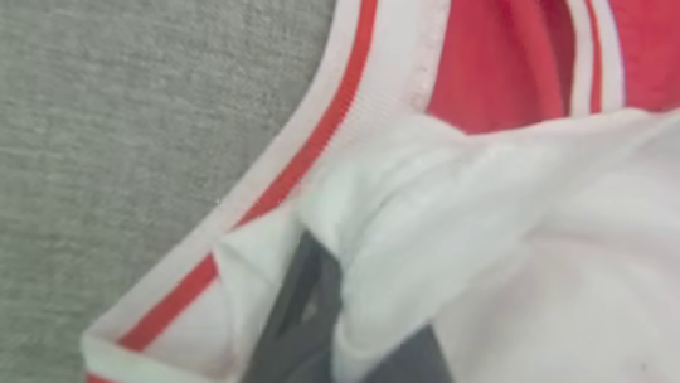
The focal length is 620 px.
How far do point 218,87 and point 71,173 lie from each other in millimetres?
28

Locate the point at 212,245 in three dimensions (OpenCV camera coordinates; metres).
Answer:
(-0.020, 0.008, 0.100)

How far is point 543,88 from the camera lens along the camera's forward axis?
0.411 ft

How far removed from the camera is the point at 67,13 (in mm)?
106

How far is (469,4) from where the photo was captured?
0.424 feet

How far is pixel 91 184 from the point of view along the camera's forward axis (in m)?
0.099

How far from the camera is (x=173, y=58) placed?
0.358ft

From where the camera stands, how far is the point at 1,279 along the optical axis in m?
0.092

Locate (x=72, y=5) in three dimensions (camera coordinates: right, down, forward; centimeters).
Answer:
(-4.5, -3.2, 10.7)

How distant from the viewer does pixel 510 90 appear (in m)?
0.125

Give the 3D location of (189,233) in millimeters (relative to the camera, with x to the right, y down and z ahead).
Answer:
(-24, 7, 102)

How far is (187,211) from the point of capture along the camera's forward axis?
10.2cm

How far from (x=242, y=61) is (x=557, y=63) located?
0.065 meters

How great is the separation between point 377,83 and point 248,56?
0.079ft

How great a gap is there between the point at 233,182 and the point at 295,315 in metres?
0.031

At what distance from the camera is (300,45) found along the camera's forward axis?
117mm

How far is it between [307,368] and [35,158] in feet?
0.184

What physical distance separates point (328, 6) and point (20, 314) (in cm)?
7.6
